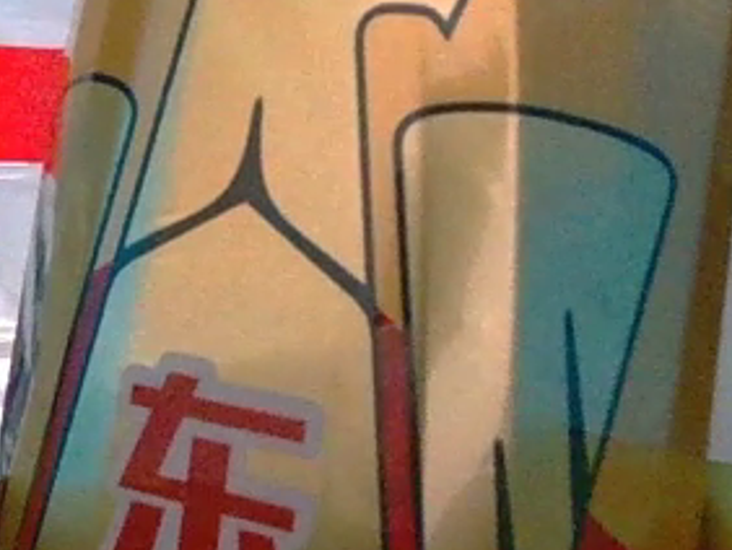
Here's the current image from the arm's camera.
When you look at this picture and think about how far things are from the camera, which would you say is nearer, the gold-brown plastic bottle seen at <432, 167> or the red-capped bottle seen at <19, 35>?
The gold-brown plastic bottle.
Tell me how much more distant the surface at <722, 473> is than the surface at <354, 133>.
0.9 inches.
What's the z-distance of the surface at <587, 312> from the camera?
2.9 inches.
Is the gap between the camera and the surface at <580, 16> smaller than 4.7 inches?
Yes.
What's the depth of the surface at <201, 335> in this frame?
2.8 inches.
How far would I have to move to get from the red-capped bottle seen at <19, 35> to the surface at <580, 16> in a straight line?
3.1 inches.
